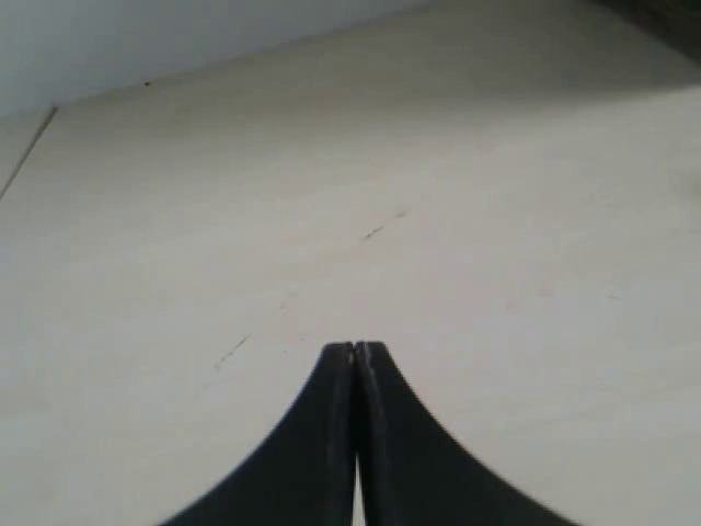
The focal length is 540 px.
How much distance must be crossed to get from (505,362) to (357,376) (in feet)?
0.657

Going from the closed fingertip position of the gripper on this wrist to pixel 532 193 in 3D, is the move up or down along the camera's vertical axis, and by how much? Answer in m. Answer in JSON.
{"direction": "up", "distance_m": 0.062}

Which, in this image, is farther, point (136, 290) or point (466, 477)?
point (136, 290)

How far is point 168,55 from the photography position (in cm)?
62.8

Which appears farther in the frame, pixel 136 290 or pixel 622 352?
pixel 136 290

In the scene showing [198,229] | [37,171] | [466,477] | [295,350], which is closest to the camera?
[466,477]

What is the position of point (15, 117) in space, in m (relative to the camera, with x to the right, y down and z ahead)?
(-0.404, -0.147, 0.662)

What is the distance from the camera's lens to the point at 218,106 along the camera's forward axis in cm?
56.4

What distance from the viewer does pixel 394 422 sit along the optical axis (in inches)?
3.25

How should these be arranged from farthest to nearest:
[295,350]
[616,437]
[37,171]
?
[37,171] > [295,350] > [616,437]

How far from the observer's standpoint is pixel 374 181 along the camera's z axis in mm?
414

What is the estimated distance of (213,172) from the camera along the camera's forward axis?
0.476m

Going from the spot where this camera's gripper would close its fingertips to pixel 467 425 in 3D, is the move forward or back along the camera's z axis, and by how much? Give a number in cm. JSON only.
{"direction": "forward", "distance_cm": 13.9}

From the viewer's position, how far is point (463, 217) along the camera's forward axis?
36.2cm

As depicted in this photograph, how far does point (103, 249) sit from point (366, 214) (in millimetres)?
212

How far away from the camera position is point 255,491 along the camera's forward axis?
6.5cm

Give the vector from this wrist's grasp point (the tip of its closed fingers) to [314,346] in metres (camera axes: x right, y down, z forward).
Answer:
(-0.021, 0.031, 0.194)

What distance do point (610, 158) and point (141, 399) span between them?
0.337m

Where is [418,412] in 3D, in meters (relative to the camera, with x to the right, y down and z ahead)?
(0.011, 0.028, 0.086)

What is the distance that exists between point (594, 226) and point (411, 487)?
0.990 ft

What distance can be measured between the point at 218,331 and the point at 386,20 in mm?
437

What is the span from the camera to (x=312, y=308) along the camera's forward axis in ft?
1.097

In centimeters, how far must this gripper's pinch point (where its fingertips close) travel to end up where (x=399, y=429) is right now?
3.9

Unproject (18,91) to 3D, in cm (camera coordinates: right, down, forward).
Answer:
(-38.8, -17.3, 64.1)

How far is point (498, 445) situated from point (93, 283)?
0.306 m

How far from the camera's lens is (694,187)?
33.3 cm
